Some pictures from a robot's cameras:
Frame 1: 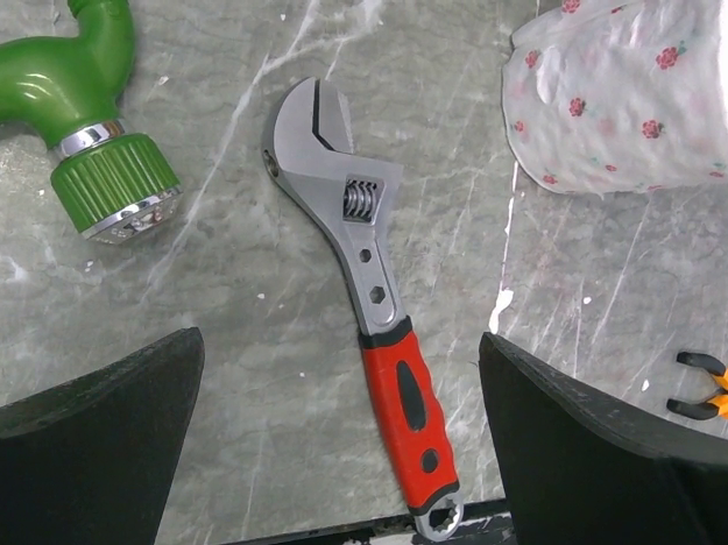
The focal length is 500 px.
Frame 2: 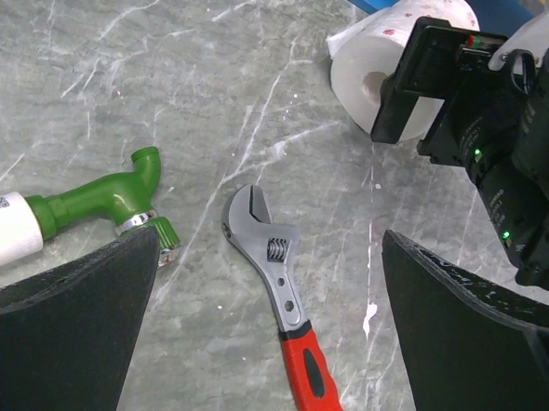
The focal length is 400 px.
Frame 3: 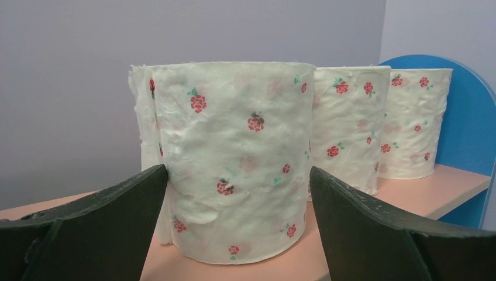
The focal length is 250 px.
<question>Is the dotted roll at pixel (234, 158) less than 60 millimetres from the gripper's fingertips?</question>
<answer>yep</answer>
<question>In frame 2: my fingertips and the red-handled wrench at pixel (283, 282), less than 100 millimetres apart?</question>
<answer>nope</answer>
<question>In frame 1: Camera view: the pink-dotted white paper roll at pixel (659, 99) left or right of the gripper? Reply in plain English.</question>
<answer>Pretty sure it's right.</answer>
